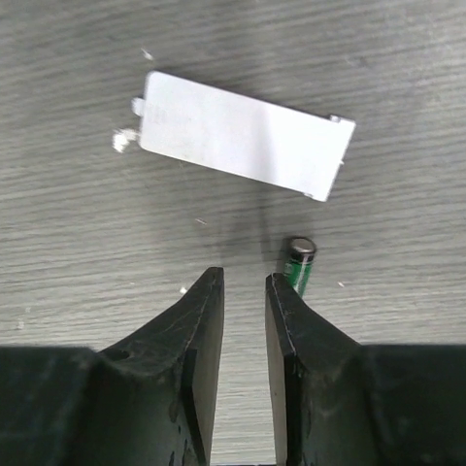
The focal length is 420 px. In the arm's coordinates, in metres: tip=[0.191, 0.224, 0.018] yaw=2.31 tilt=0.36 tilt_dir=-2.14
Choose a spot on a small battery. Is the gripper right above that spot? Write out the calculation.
Small battery: at (302, 249)
Going straight down, the gripper lands at: (246, 266)
Gap right in the picture ≈ 0.021 m
Gap up in the picture ≈ 0.009 m
Picture right, in the arm's axes = (cos(yaw), sin(yaw)) = (cos(2.31), sin(2.31)) = (-0.674, 0.739)
Picture up, in the arm's axes = (-sin(yaw), cos(yaw)) = (-0.739, -0.674)
Move = gap right · picture right + gap up · picture up = 0.021 · (-0.674, 0.739) + 0.009 · (-0.739, -0.674) = (-0.021, 0.009) m
New position = tip + move = (0.191, 0.224) + (-0.021, 0.009) = (0.170, 0.233) m
Distance to move = √((-0.021)² + 0.009²) = 0.023 m
Lined up (within 0.02 m)? 0.023 ≥ 0.02, so no
